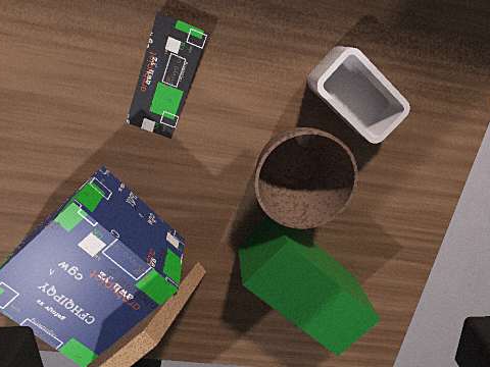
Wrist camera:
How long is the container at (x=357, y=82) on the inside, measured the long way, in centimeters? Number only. 7.0
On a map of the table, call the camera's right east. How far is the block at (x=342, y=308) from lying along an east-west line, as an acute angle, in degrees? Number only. 43
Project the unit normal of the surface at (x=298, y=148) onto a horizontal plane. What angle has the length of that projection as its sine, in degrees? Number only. 0
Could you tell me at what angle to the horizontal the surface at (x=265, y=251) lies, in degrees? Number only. 90
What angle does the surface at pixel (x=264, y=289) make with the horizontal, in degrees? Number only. 0
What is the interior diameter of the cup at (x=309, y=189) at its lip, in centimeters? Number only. 7.9
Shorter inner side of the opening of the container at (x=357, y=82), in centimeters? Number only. 3.6
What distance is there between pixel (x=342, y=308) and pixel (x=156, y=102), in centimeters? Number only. 25.0
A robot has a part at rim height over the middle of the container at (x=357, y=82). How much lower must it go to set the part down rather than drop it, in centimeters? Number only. 3.2
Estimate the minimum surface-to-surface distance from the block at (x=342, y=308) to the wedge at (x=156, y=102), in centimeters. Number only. 12.2
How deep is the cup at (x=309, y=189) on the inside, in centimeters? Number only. 6.2
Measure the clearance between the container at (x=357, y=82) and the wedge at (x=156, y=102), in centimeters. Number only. 9.5
